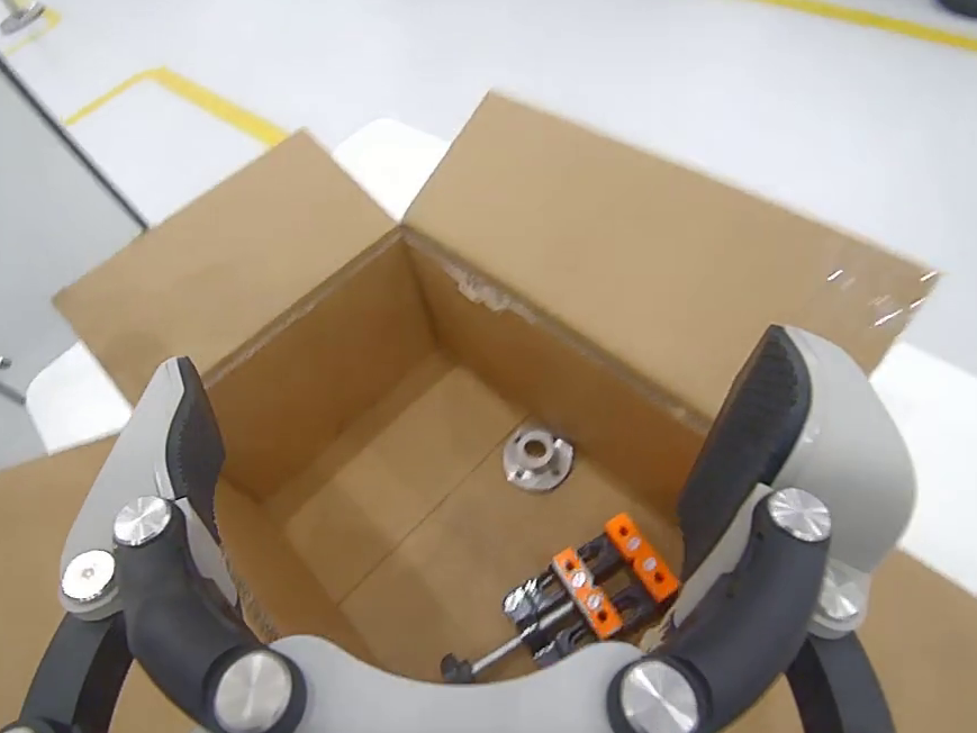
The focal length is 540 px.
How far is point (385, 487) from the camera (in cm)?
44.9
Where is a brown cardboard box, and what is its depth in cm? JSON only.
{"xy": [563, 278], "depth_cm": 33.3}
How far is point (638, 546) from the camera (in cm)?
35.2
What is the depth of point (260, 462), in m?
0.42
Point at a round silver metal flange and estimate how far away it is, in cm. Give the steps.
Pixel: (539, 459)
Edge pixels: (503, 459), (572, 459)
Span in pixels = 572 − 503 = 69 px
Real span ≈ 5.5 cm
Depth = focal length × real span ÷ span in pixels = 540 × 5.5 ÷ 69 = 43.0 cm
